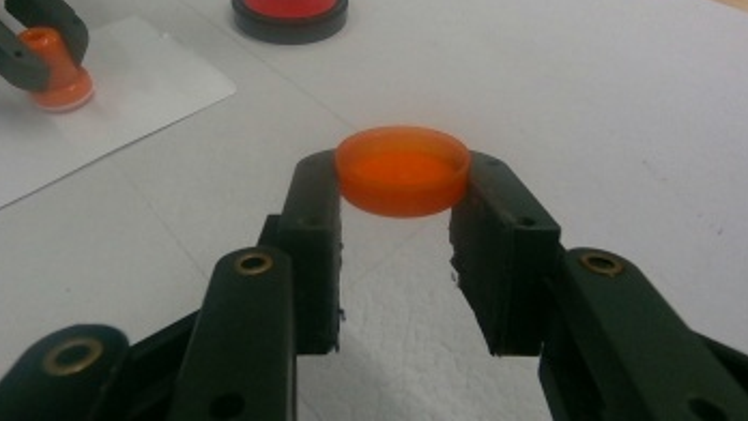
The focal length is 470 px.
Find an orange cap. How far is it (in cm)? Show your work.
Location: (67, 93)
Edges: (50, 29), (65, 109)
Apparent size = √((65 - 50)² + (109 - 29)²) = 81 px
True size ≈ 3.5 cm
Depth = focal length × true size / apparent size = 470 × 3.5 / 81 = 20.3 cm
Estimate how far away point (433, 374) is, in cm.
14.2
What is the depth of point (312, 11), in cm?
26.7
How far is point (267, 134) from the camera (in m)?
0.211
